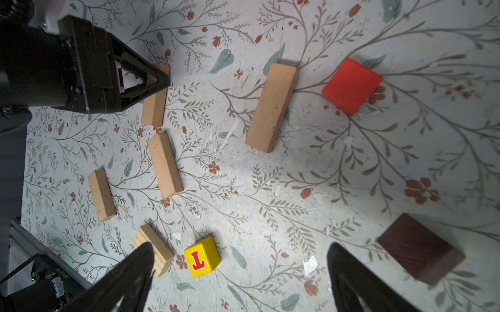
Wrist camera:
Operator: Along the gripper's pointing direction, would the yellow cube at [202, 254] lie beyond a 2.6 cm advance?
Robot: yep
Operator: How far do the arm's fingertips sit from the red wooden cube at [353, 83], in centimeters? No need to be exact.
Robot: approximately 14 cm
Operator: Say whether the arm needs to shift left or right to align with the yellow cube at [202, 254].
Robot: left
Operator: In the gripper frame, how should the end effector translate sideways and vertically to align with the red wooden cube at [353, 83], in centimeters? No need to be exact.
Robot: 9 cm to the right, 7 cm up
